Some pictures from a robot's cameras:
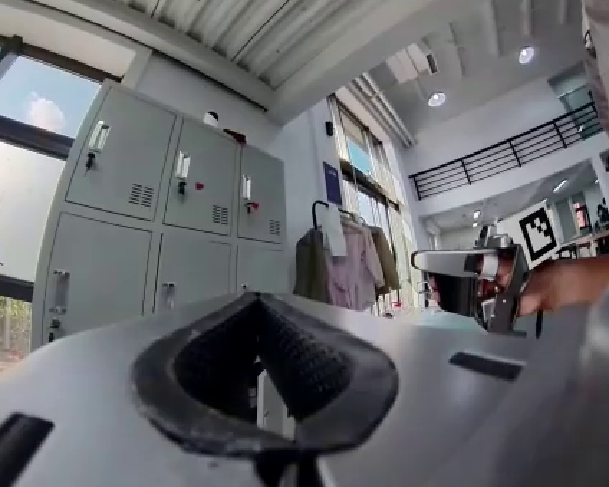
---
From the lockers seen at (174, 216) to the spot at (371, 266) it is 157.0 cm.
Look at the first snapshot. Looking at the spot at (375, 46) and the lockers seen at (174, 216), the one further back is the spot at (375, 46).
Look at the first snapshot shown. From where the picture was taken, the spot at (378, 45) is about 114.2 cm away.
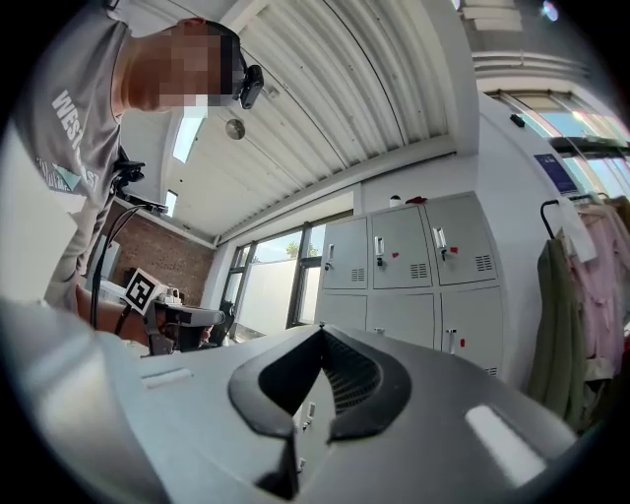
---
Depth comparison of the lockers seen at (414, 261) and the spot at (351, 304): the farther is the spot at (351, 304).
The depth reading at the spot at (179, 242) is 375.2 cm.
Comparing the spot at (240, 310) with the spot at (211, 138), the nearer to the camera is the spot at (211, 138).
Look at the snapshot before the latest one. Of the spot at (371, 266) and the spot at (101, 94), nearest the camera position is the spot at (101, 94).
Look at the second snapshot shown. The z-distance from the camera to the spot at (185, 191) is 239.5 cm.
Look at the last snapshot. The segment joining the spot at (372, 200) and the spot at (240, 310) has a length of 320.5 cm.
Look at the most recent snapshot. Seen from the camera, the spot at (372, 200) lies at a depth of 143.3 cm.
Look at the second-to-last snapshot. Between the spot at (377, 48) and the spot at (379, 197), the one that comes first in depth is the spot at (377, 48).
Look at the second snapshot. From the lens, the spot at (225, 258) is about 382.3 cm away.
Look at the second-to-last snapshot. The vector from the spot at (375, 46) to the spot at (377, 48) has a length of 1.8 cm.
